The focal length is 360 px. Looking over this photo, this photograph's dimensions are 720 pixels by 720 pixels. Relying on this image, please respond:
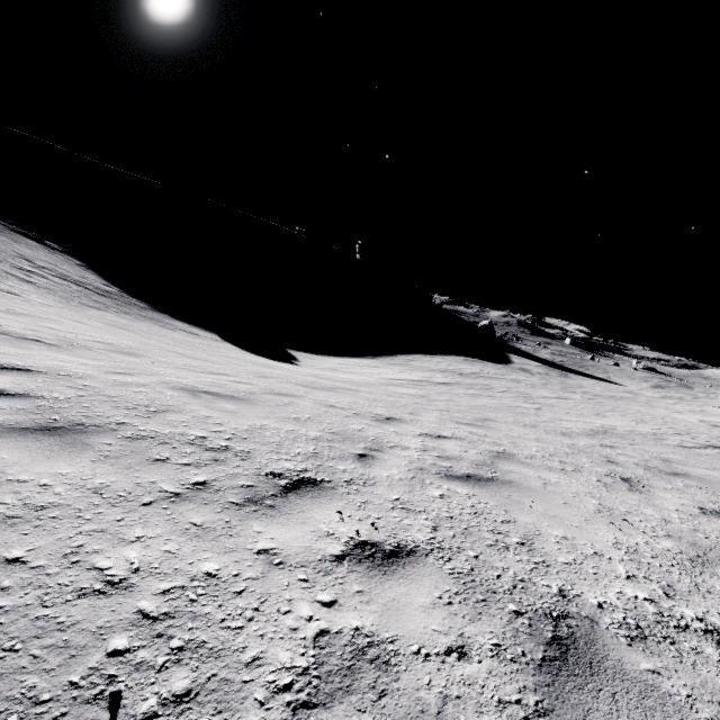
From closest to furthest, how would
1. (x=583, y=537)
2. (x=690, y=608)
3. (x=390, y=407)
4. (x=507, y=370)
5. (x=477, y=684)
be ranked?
1. (x=477, y=684)
2. (x=690, y=608)
3. (x=583, y=537)
4. (x=390, y=407)
5. (x=507, y=370)

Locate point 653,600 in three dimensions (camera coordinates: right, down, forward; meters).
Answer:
(2.19, 1.79, 2.69)

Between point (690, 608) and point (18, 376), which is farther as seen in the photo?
point (18, 376)

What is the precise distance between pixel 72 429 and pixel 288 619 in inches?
109

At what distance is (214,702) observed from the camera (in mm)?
1342

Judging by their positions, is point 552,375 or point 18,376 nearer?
point 18,376

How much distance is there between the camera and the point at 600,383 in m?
47.9

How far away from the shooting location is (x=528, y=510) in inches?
151

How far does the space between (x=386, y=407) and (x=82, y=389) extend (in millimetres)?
5890

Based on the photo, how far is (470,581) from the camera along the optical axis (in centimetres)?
242

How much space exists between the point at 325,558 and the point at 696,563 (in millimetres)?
3758

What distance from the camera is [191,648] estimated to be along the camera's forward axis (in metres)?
1.52

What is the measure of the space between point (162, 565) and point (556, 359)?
236ft

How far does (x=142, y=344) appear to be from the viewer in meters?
10.6

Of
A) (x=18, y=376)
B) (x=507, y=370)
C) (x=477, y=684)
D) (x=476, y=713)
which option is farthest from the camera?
(x=507, y=370)

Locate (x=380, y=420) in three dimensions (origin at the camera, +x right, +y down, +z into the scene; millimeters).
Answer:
(396, 1145, 6852)

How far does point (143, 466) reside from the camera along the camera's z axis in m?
2.91

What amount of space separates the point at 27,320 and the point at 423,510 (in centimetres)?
1114

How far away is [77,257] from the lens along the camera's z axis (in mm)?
31625

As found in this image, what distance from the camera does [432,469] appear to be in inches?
179

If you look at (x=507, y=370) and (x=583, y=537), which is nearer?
(x=583, y=537)

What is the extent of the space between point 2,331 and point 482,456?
9082 mm

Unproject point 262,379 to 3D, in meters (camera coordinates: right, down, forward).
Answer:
(-2.46, 0.50, 9.09)
